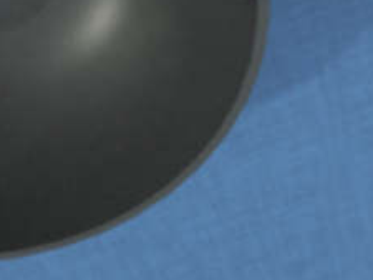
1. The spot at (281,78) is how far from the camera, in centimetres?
26.6 centimetres.
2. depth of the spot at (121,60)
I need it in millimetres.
225 millimetres.
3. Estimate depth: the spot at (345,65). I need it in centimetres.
26.8 centimetres.
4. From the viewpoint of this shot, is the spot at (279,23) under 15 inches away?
Yes.
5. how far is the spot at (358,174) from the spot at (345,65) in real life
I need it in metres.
0.057 metres.
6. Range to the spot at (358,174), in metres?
0.307 metres.
